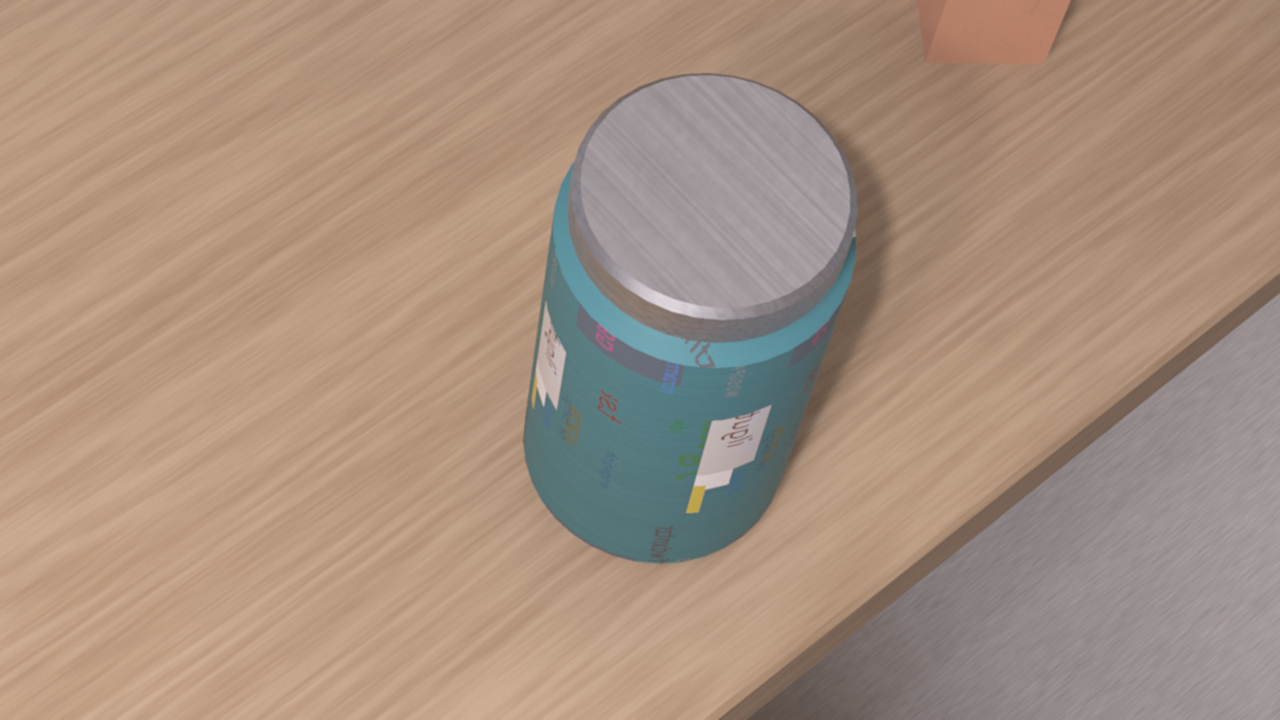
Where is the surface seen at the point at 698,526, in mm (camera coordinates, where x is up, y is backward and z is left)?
(-44, -683, -15)

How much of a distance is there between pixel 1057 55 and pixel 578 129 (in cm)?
15.3

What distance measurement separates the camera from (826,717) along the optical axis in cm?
152.5

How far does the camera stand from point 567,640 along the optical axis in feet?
2.281

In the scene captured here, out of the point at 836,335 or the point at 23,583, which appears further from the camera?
the point at 836,335

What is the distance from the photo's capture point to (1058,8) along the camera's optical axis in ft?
2.539

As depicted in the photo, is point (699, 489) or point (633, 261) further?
point (699, 489)

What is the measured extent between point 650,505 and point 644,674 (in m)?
0.052

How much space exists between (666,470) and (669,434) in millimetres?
20

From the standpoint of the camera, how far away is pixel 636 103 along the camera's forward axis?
0.610 meters

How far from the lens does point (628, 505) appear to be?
672 millimetres

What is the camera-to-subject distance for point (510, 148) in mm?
766

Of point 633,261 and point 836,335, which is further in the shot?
point 836,335

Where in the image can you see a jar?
[685, 314]

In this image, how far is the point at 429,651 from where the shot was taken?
0.690 metres

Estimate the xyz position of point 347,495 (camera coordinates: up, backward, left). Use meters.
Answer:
(-0.037, -0.709, 0.080)

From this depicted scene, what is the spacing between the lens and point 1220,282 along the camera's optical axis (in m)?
0.769

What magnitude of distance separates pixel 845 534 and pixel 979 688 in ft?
2.791
